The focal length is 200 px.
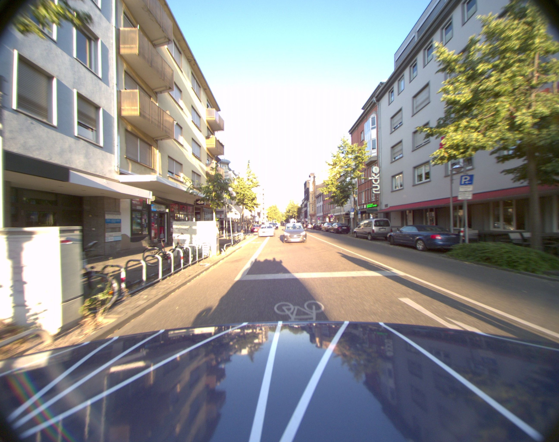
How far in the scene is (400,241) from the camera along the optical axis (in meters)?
11.7

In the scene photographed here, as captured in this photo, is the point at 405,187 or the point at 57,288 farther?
the point at 405,187

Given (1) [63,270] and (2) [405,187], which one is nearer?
(1) [63,270]

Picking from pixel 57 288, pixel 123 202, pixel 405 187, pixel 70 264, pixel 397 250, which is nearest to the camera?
pixel 57 288

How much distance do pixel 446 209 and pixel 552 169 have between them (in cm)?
887

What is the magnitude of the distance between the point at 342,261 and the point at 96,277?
750 cm

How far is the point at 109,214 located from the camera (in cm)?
921

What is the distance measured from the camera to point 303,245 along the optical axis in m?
13.6

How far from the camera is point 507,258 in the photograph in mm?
6189

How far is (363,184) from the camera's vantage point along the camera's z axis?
90.5 ft

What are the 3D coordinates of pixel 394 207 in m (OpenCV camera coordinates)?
(11.61, -1.64, 20.06)

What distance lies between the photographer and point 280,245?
14287 mm

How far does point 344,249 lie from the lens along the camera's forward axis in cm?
1159

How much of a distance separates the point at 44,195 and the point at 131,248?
13.3 feet

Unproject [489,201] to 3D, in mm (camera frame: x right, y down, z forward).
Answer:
(9853, -1003, 9255)

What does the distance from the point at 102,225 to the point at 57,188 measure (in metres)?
3.12

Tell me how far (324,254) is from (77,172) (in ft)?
36.0

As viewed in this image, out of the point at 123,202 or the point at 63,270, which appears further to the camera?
the point at 123,202

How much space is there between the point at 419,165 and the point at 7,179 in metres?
22.2

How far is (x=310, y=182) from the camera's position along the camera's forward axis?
6791cm

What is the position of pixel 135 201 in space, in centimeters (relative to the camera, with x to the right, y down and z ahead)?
(-720, -106, 975)

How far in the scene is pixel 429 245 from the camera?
9526 mm

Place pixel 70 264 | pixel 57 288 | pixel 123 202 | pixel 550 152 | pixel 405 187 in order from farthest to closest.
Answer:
pixel 405 187
pixel 123 202
pixel 550 152
pixel 70 264
pixel 57 288
